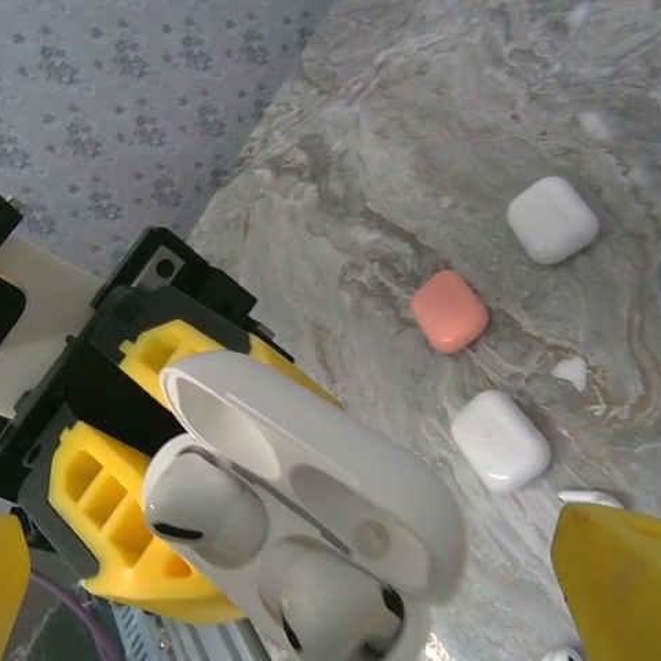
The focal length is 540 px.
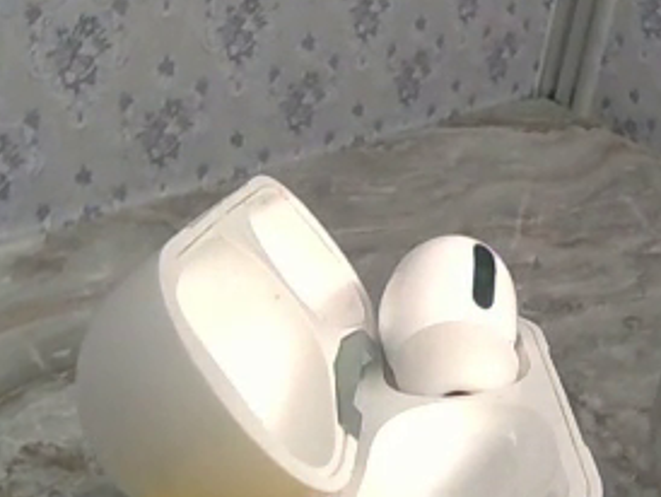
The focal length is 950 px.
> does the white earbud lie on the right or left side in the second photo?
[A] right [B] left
[A]
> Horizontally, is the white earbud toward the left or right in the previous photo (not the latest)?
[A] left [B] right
[A]
